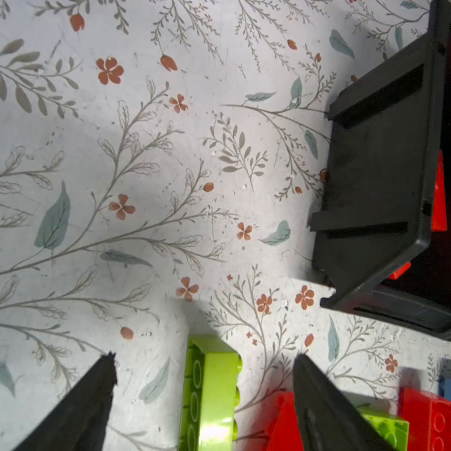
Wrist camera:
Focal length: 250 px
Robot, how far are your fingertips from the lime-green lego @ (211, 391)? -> 39 millimeters
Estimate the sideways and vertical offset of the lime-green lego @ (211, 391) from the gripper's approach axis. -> right 5 millimeters; down 36 millimeters
